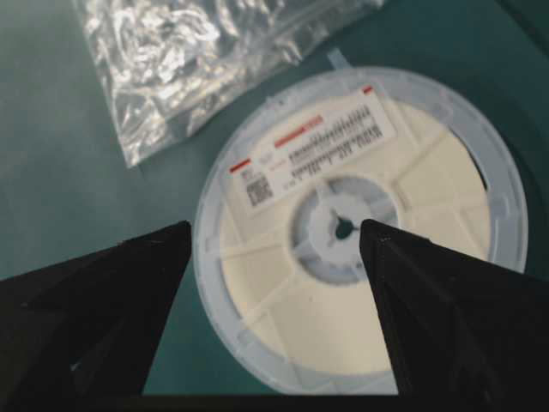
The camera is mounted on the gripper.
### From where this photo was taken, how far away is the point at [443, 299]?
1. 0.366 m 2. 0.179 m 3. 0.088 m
3.

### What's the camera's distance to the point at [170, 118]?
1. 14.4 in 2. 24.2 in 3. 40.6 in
1.

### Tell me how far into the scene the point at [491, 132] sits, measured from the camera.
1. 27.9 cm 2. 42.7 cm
1.

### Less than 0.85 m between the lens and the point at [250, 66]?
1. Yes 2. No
1.

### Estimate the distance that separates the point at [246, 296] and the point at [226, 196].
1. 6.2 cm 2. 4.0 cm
1.

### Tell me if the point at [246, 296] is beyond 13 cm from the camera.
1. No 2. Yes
2.

